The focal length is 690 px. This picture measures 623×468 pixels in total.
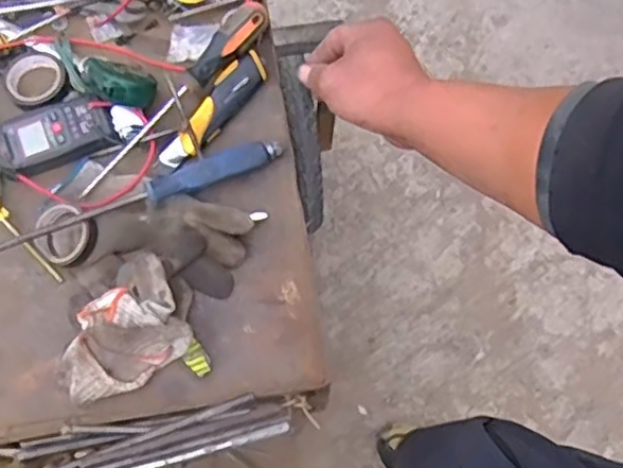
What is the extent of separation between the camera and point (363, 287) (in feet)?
4.560

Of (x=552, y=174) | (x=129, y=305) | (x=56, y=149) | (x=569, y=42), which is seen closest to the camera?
(x=552, y=174)

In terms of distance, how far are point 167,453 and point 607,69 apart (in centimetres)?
137.5

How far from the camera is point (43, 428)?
1.994 ft

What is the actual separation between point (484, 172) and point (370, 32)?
0.152 m

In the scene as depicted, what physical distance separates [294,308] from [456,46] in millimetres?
1140

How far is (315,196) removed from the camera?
3.871ft

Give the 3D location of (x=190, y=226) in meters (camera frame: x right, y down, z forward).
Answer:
(-0.112, -0.007, 0.633)

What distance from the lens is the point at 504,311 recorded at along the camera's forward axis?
1382 millimetres

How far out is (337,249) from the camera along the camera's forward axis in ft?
4.649

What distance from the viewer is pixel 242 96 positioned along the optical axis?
2.261 feet

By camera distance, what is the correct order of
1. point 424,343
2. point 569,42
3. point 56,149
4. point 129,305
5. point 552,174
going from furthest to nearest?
1. point 569,42
2. point 424,343
3. point 56,149
4. point 129,305
5. point 552,174

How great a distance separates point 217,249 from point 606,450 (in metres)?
1.022

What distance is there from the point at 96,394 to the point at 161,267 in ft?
0.406

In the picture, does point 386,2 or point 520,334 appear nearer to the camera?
point 520,334

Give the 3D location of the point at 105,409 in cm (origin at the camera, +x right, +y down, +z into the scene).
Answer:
(-18.4, 15.6, 60.4)

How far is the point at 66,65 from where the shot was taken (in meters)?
0.704

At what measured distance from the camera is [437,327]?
4.476 ft

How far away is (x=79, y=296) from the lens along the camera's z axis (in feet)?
2.062

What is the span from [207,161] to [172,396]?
0.722 ft

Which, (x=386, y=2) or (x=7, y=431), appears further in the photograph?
(x=386, y=2)

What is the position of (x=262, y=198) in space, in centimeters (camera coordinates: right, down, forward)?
(-4.8, -3.4, 66.0)

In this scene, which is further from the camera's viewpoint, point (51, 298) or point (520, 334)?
point (520, 334)
